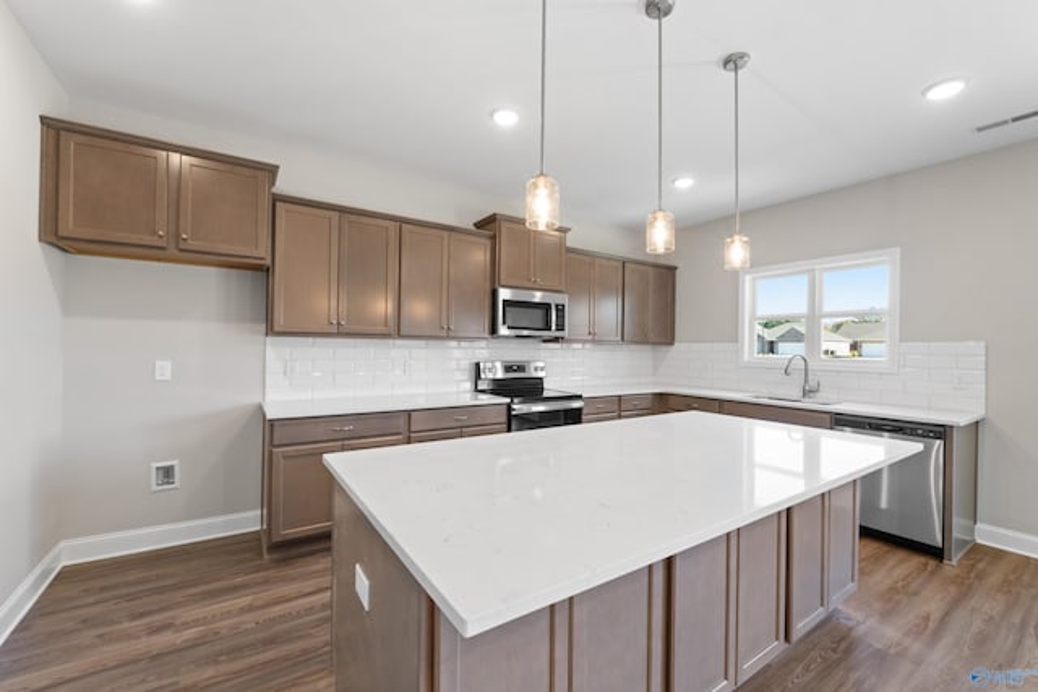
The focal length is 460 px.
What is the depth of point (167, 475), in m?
2.83
